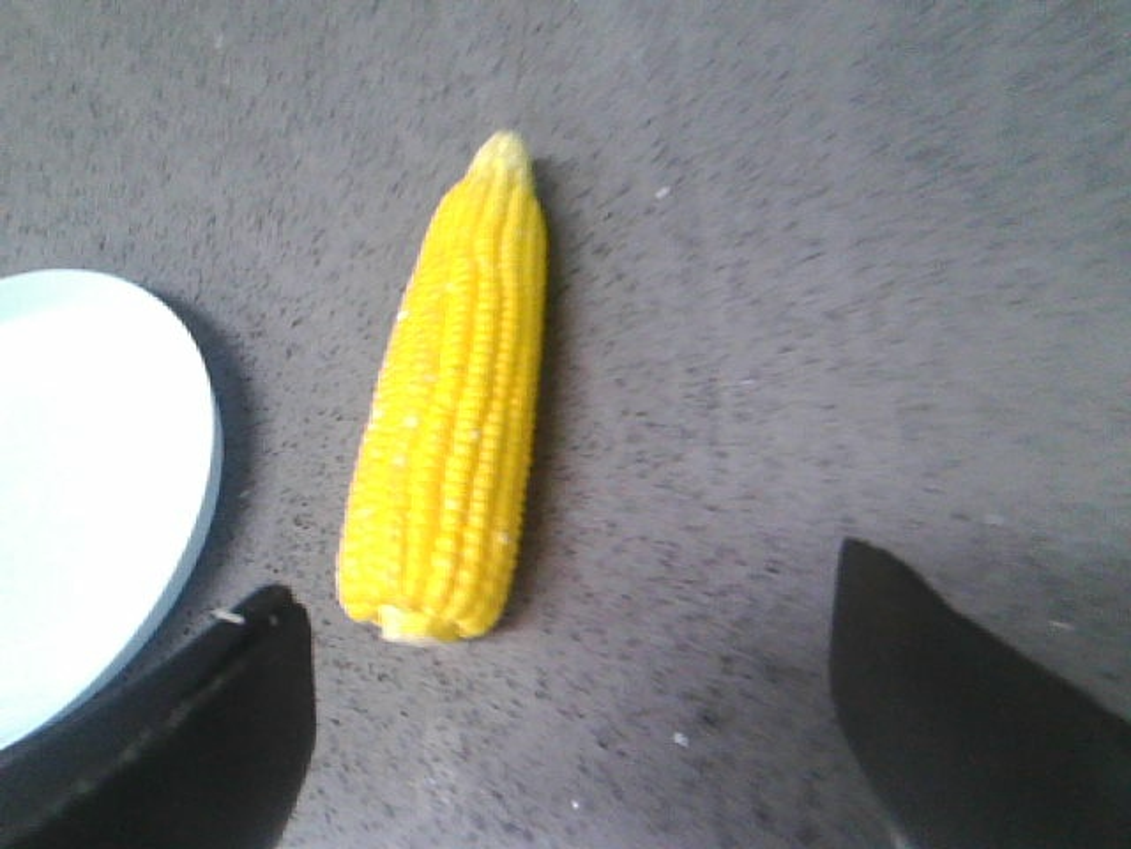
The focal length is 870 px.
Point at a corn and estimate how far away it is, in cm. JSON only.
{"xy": [433, 512], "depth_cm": 24.0}
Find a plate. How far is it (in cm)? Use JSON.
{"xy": [112, 441], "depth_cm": 32.7}
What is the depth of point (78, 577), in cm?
30.4
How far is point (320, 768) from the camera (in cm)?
26.3
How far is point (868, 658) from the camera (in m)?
0.106
